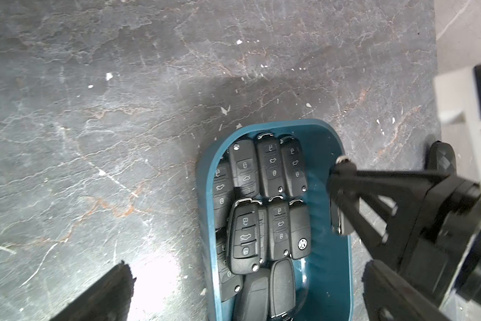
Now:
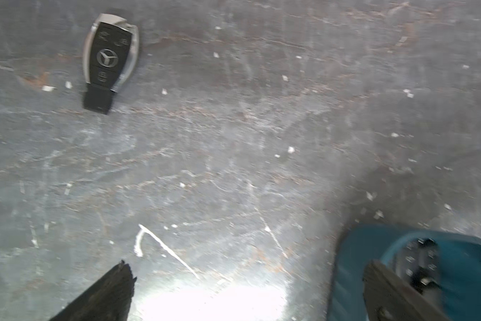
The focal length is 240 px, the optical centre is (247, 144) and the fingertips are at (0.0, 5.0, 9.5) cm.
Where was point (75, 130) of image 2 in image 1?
out of view
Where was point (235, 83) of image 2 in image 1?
out of view
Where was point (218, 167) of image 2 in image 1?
out of view
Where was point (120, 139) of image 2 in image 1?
out of view
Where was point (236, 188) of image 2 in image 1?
[39, 136]
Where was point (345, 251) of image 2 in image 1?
[198, 170]
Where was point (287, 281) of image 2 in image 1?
[145, 220]
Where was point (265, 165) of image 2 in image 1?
[75, 100]
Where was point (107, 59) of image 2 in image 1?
out of view
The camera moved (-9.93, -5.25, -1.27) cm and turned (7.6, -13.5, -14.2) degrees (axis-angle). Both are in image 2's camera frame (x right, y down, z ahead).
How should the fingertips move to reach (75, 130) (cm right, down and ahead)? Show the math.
Match in image 1: out of view, so can't triangulate
Depth ≈ 19.5 cm
Right of the camera = (x - centre x) × depth / focal length = (75 - 247) × 19.5 / 240 = -14.0 cm
Down from the camera = (y - centre y) × depth / focal length = (130 - 144) × 19.5 / 240 = -1.1 cm
From the fingertips = (right, down, depth) - fingertips = (-14.0, -1.1, 19.5) - (0.0, 5.0, 9.5) = (-14.0, -6.1, 10.0) cm
Would closing now pinch that exact spot? no
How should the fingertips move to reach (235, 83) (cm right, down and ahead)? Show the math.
Match in image 1: out of view, so can't triangulate
Depth ≈ 23.1 cm
Right of the camera ≈ -1.2 cm
Down from the camera ≈ -5.4 cm
From the fingertips = (right, down, depth) - fingertips = (-1.2, -5.4, 23.1) - (0.0, 5.0, 9.5) = (-1.2, -10.4, 13.6) cm
Would closing now pinch that exact spot? no
